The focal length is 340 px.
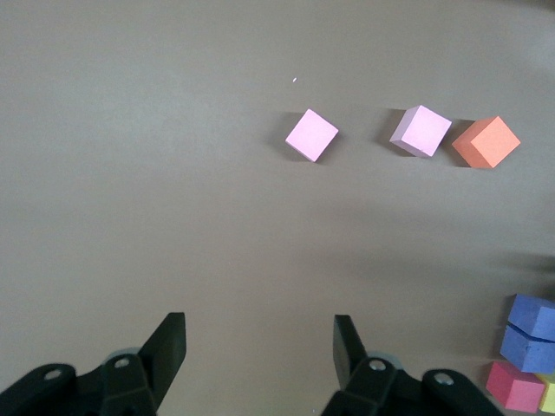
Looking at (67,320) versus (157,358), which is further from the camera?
(67,320)

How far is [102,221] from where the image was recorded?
619mm

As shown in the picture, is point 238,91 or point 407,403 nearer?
point 407,403

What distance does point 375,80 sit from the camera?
1.926 ft

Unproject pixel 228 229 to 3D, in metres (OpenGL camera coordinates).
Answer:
(-0.096, -0.032, -0.624)

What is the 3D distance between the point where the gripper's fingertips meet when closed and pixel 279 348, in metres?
0.538

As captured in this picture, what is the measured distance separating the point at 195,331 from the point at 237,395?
160 mm

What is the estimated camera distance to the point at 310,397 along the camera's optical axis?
26.67 inches

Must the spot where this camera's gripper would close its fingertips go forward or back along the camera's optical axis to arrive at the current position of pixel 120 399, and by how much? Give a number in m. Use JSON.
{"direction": "back", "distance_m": 0.076}

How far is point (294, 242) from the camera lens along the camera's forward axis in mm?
629

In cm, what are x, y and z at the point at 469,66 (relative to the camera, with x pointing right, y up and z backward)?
(33.3, 25.6, -58.6)

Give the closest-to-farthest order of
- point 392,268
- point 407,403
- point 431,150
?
point 407,403 → point 431,150 → point 392,268

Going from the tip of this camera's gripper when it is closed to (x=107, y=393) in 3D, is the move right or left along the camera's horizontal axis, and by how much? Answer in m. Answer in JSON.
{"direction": "left", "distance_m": 0.039}

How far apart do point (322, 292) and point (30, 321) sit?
568mm

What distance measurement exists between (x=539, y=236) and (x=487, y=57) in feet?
1.137

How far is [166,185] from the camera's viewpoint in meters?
0.610

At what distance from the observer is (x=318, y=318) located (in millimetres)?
652

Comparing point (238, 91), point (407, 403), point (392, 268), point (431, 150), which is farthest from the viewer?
point (392, 268)

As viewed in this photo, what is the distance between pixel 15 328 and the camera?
25.54 inches

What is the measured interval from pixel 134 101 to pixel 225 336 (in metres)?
0.468

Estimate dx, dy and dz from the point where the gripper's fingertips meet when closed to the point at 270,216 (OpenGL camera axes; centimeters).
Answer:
(-0.7, 5.4, -45.7)

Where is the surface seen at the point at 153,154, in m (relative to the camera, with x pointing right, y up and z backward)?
(-0.227, 0.102, -0.602)

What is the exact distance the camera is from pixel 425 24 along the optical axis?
575mm

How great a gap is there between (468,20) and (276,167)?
418 mm

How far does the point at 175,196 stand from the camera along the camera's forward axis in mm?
614

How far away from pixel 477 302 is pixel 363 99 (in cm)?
45.1
